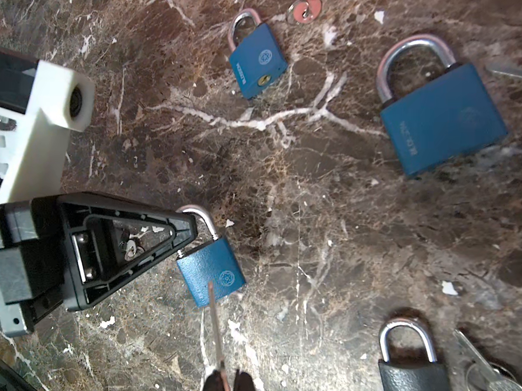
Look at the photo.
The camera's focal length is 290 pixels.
Which half of the photo could you skip when looking for the dark padlock @ (415, 383), right or left?
=> left
If the picture were reflected across its vertical centre line, is the small blue padlock @ (258, 62) then to the left or right of the dark padlock @ (415, 383)?
=> right
